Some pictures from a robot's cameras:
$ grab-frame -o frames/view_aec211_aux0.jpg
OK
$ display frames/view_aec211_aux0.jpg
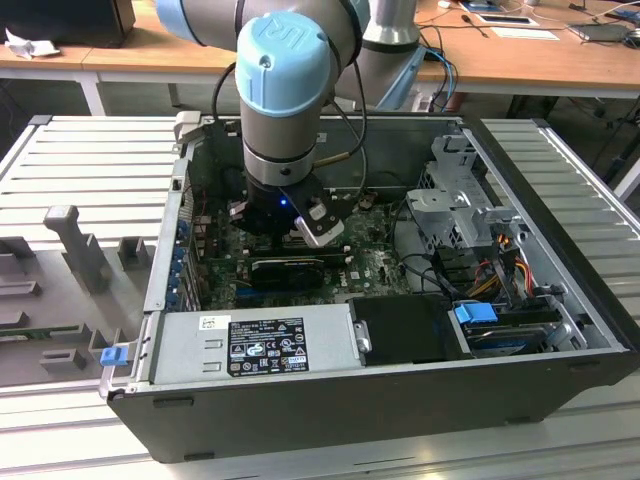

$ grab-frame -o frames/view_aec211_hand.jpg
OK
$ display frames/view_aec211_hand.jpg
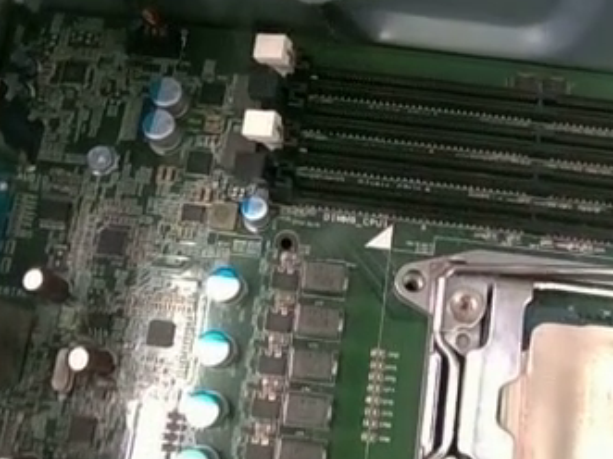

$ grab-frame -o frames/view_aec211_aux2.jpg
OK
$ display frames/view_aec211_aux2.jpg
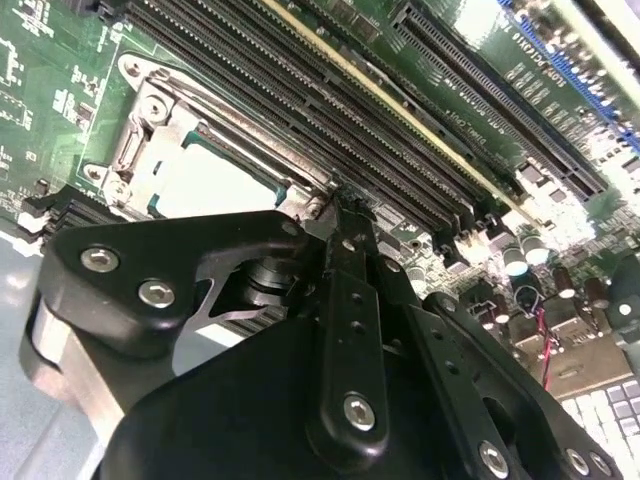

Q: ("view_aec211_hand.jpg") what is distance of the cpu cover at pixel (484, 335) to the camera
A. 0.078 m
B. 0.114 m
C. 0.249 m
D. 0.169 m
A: D
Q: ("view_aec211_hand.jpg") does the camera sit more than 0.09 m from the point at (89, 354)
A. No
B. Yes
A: B
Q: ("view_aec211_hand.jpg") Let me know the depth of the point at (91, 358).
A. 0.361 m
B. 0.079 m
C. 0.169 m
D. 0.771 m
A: C
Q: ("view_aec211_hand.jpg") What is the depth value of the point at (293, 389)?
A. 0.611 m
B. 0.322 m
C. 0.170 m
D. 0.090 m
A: C
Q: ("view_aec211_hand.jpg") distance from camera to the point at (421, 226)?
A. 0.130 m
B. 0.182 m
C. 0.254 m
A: B
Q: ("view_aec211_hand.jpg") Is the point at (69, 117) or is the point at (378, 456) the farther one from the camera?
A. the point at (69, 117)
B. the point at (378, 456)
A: A
